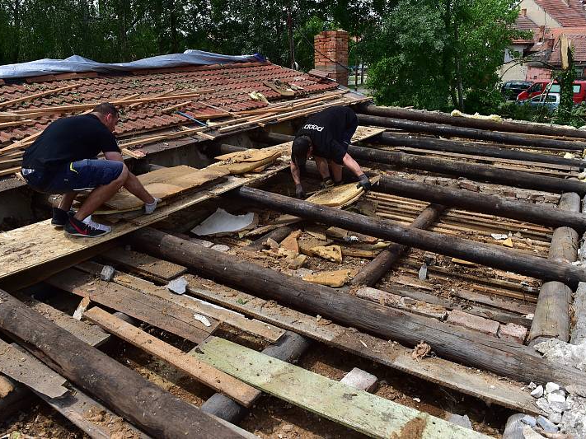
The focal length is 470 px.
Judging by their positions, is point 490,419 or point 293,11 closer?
point 490,419

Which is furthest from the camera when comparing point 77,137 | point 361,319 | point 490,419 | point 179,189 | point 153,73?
point 153,73

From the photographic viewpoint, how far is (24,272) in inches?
138

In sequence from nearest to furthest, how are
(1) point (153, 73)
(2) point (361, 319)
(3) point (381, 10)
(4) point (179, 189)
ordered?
(2) point (361, 319) → (4) point (179, 189) → (1) point (153, 73) → (3) point (381, 10)

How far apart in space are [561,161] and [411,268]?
3.86 meters

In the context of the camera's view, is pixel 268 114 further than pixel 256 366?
Yes

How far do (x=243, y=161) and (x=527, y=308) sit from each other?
353cm

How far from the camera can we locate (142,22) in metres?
20.3

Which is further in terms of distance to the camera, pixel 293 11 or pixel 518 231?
pixel 293 11

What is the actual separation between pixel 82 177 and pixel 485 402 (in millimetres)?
3419

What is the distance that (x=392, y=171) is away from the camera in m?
6.95

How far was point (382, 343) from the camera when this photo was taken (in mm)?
2908

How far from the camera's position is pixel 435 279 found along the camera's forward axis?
13.6 feet

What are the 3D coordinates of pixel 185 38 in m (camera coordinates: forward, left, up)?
(22.14, 5.14, 8.68)

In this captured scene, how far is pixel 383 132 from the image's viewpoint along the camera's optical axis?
8.22m

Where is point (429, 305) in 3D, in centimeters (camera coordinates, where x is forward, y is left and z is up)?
(350, -102, -64)

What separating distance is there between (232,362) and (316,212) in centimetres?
224

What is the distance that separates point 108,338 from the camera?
2983mm

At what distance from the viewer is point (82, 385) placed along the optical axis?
2.45 m

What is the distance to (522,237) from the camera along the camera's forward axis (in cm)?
498

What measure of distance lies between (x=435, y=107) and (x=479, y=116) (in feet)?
26.7

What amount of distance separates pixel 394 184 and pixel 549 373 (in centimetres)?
314

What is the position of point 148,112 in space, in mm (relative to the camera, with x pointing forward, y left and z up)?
(7043, 2203, 1635)
